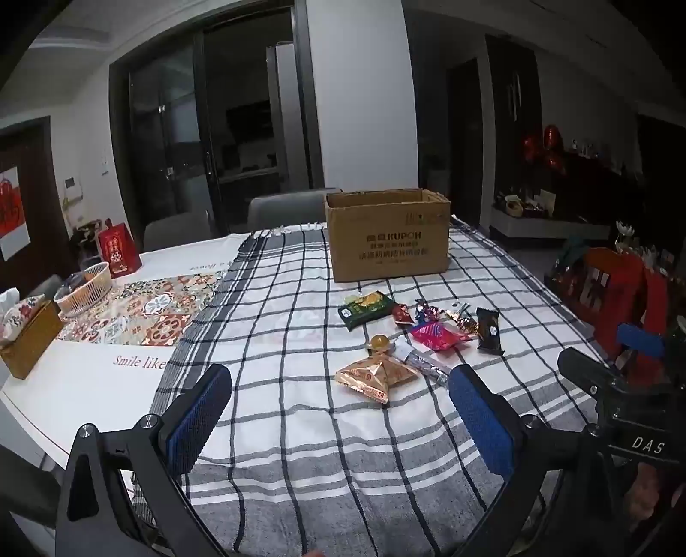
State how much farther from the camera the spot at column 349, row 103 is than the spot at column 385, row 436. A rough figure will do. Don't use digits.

One hundred three centimetres

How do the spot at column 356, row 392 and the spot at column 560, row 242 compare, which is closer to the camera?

The spot at column 356, row 392

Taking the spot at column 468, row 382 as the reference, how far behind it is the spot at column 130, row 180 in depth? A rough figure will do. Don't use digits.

One hundred thirty-six centimetres

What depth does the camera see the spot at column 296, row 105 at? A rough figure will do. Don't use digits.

One hundred thirty-six centimetres

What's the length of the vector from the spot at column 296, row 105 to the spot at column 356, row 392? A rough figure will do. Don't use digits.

One hundred seventy centimetres

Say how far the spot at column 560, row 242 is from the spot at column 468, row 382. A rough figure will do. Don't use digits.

Three hundred thirty-four centimetres

